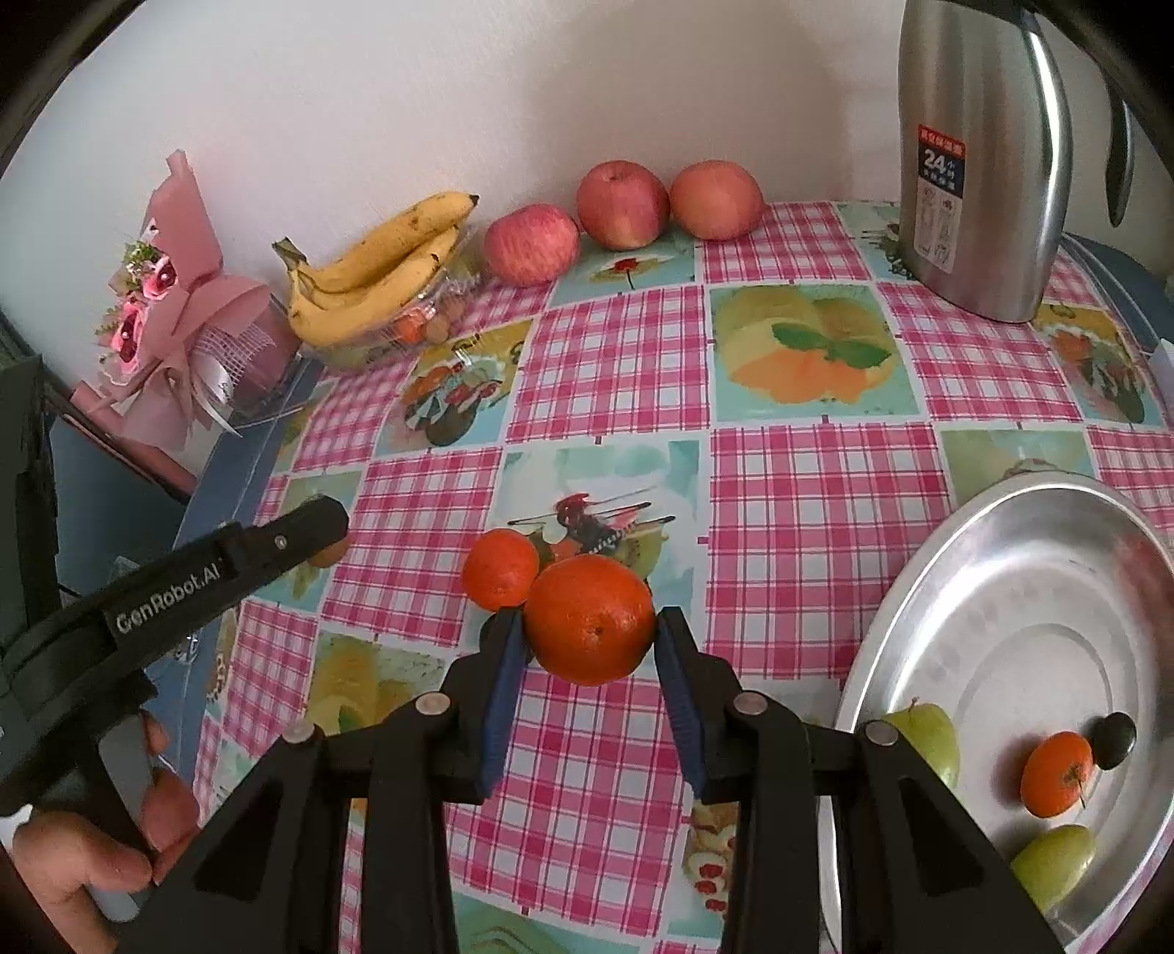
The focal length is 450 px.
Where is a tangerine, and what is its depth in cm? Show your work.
Pixel: (588, 614)
Opposite edges: (529, 596), (650, 643)
Span in the image = sqrt((650 - 529)**2 + (643 - 596)**2) = 130 px
True span ~ 3.5 cm
Distance = focal length * true span / span in the image = 450 * 3.5 / 130 = 12.1 cm
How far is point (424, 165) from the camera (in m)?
0.313
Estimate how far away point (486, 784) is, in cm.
6.7
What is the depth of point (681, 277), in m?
0.288
